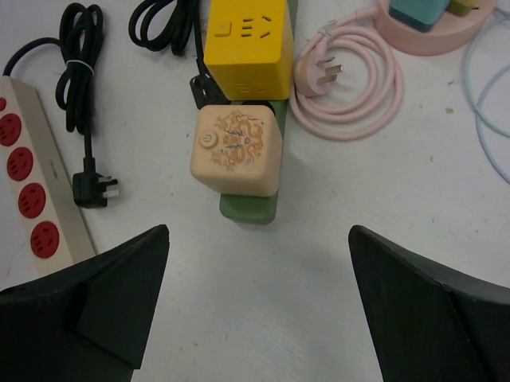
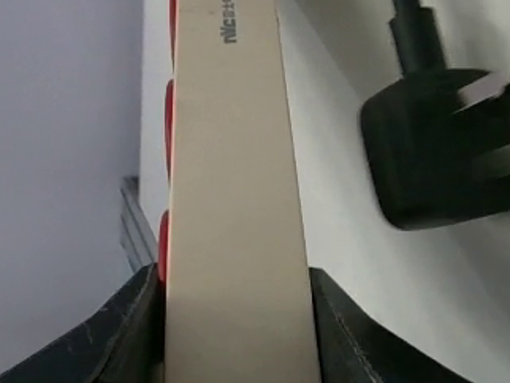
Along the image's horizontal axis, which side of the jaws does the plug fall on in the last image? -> right
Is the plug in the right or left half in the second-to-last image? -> left
